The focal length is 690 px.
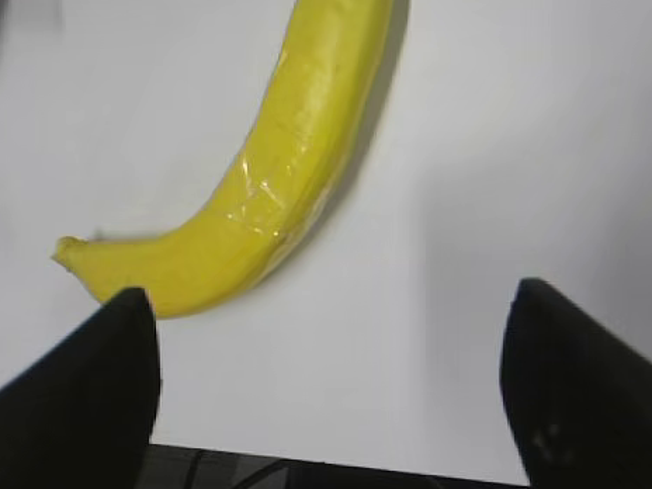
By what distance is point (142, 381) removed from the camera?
11.4 centimetres

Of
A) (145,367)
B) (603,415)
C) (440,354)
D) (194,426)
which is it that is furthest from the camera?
(194,426)

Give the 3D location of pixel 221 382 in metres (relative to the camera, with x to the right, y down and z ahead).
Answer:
(-0.045, 0.059, 0.303)

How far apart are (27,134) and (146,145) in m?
0.059

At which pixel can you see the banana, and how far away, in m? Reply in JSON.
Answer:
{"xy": [294, 137], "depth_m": 0.231}

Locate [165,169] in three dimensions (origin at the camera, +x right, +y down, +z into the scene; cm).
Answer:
(-6.7, -3.1, 28.8)

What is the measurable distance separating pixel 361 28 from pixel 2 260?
0.208 meters

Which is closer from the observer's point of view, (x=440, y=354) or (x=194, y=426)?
(x=440, y=354)

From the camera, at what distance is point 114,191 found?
0.298m

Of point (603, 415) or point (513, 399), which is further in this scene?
point (513, 399)

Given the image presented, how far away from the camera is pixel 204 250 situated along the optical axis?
25.3cm

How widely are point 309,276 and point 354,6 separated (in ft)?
0.354

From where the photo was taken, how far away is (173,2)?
0.880 ft

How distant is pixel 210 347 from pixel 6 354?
111 mm

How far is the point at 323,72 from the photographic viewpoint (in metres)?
0.224

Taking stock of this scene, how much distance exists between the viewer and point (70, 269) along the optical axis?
0.289 m

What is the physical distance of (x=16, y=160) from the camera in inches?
12.22

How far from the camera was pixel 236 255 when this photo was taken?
249 millimetres
